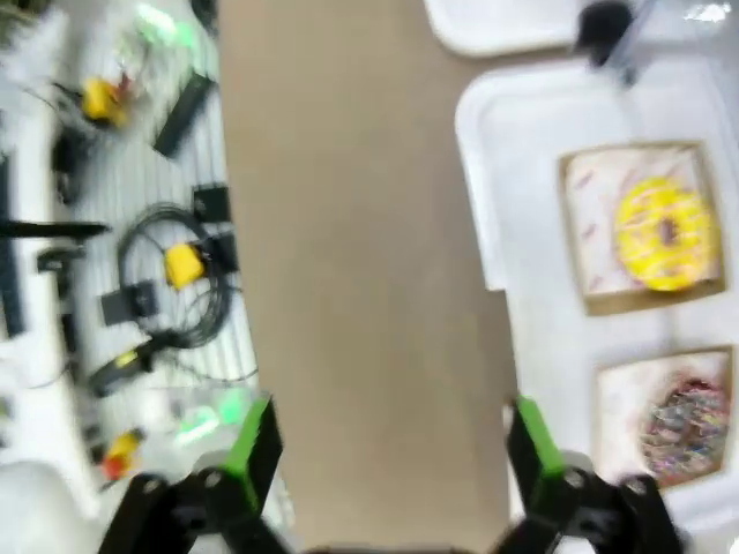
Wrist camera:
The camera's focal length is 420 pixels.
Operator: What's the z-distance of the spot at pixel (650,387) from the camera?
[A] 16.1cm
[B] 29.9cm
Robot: [B] 29.9cm
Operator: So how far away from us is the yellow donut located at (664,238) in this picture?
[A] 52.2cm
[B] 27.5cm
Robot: [B] 27.5cm
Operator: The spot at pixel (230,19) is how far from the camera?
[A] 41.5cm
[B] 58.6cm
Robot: [A] 41.5cm
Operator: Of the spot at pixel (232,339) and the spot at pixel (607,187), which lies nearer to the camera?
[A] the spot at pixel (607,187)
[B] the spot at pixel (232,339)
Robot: [A] the spot at pixel (607,187)
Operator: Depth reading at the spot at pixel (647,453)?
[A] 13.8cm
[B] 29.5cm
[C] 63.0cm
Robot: [B] 29.5cm
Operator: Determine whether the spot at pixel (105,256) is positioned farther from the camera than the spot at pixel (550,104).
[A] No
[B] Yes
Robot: [B] Yes
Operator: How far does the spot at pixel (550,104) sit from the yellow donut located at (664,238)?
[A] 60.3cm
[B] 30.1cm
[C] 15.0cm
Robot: [C] 15.0cm
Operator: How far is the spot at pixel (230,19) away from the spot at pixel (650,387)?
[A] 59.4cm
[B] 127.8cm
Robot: [A] 59.4cm
